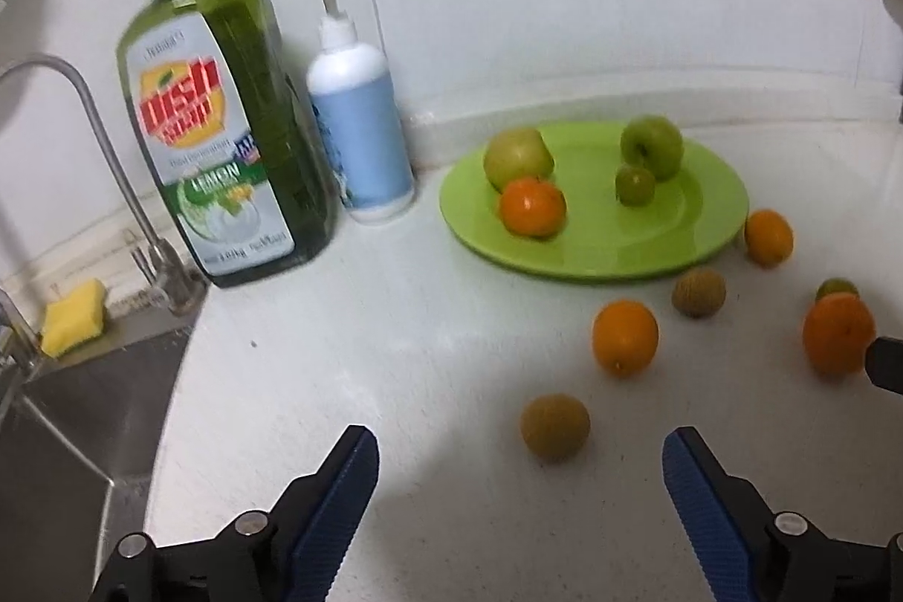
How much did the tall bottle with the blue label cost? I can't tell its price from the photo.
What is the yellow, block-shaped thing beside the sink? It looks like a sponge.
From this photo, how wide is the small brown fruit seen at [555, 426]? Around 28 millimetres
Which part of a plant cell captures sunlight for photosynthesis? The chloroplast captures sunlight for photosynthesis.
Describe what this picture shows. A black and blue gripper reaches over a white kitchen counter with scattered fruit, a green plate, two bottles and a sink at the left.
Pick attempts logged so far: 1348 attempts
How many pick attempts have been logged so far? 1348 attempts
